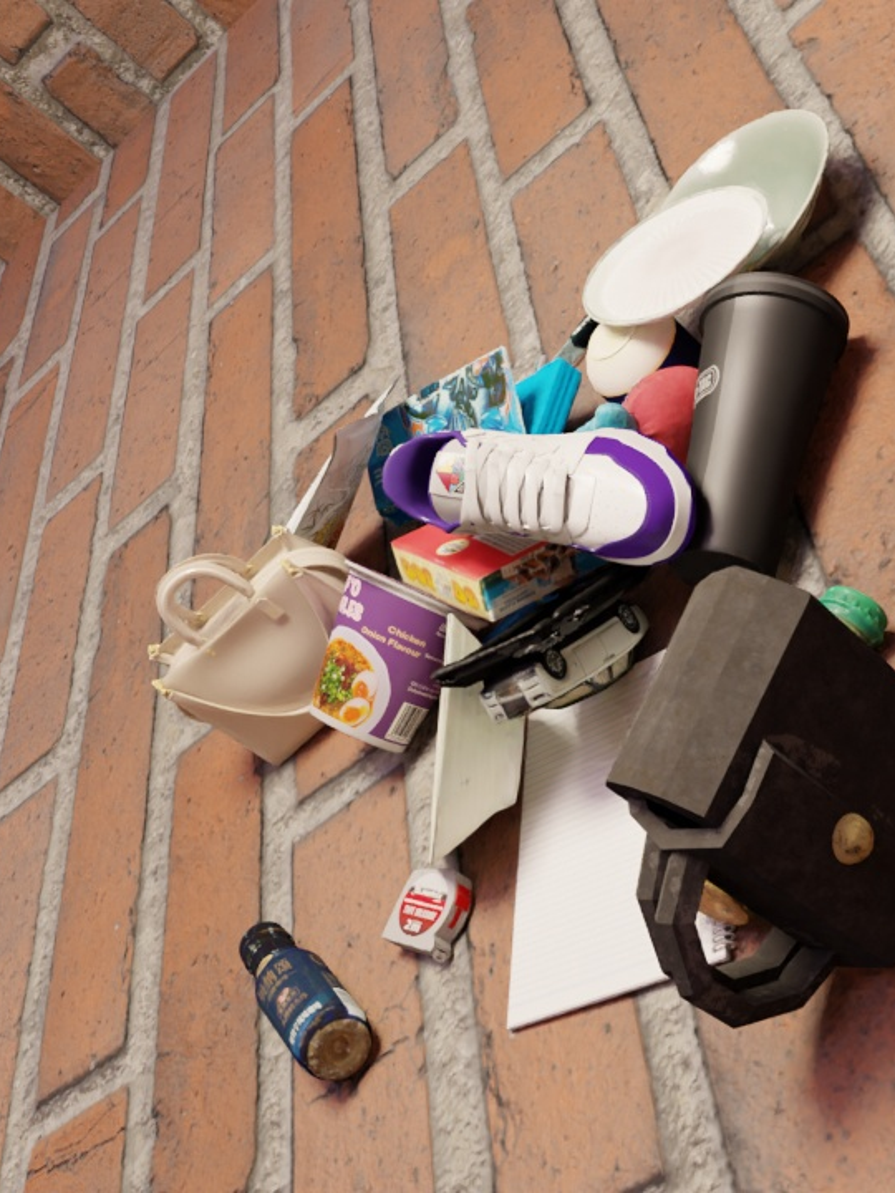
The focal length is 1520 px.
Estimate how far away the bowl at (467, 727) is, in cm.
107.2
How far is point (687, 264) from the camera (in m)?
1.144
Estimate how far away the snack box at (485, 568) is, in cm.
116.3
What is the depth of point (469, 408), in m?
1.266
